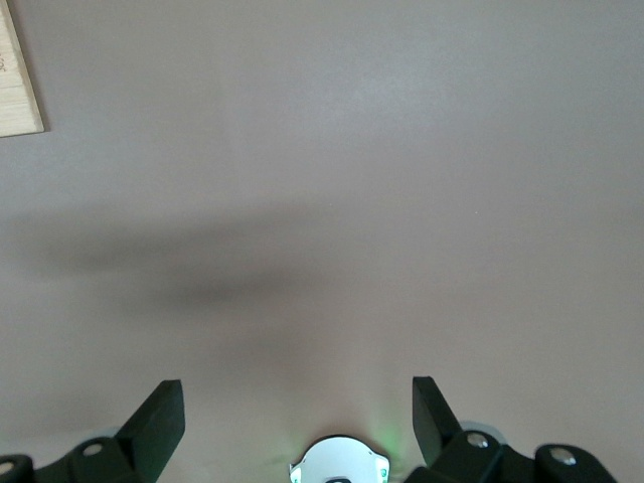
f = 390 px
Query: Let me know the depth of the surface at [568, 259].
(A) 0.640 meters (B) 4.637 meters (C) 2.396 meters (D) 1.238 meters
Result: A
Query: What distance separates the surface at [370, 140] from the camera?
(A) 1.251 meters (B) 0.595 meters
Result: B
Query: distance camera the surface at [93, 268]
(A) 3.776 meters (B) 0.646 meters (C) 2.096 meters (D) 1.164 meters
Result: B
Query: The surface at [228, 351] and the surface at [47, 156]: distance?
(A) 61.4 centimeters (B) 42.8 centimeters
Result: B
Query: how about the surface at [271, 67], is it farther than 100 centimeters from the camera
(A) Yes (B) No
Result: B
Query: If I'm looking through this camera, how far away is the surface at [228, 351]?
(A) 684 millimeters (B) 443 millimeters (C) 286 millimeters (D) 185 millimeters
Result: A
